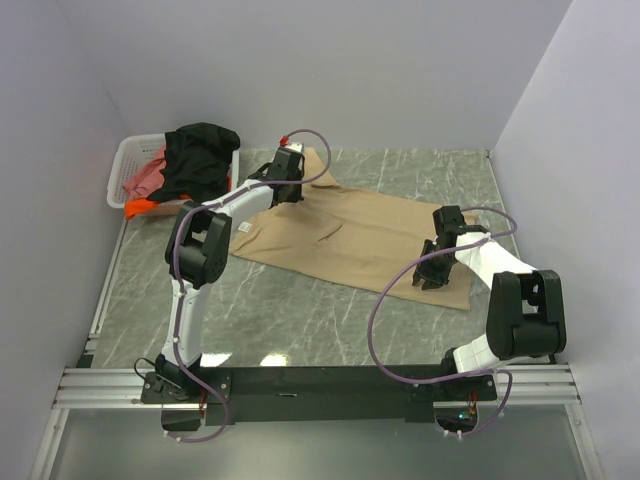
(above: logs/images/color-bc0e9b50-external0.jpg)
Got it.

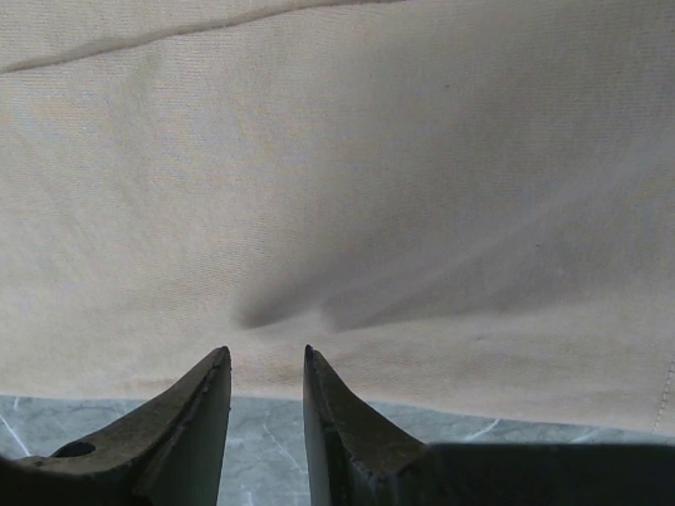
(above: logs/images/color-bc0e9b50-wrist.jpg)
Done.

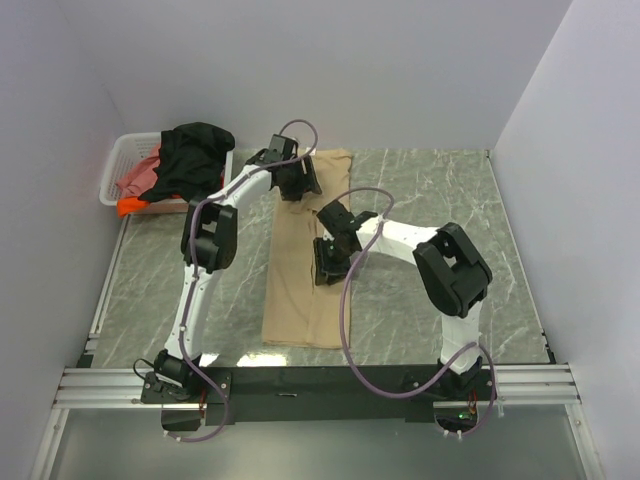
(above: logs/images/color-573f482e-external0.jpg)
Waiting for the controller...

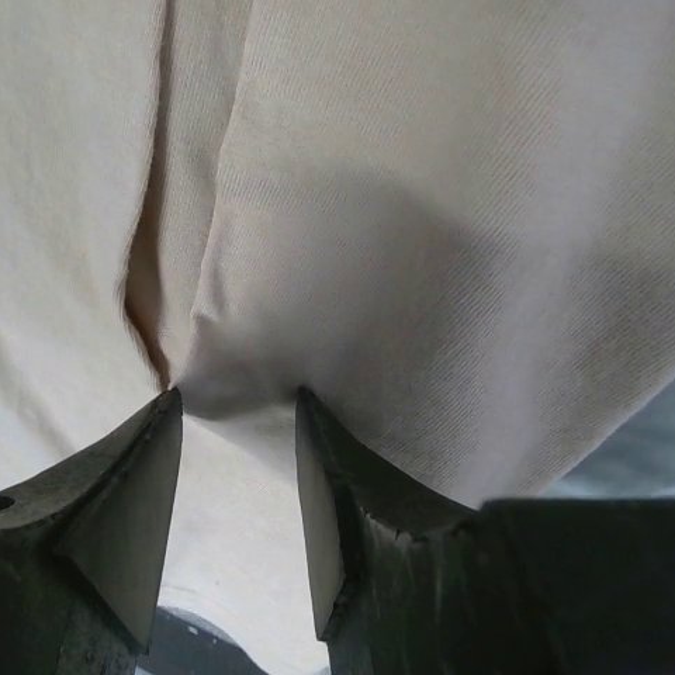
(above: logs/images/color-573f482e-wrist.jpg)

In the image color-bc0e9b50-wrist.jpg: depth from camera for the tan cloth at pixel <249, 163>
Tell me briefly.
12.9 cm from the camera.
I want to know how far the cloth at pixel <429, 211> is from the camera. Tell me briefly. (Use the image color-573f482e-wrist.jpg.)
Approximately 9.7 cm.
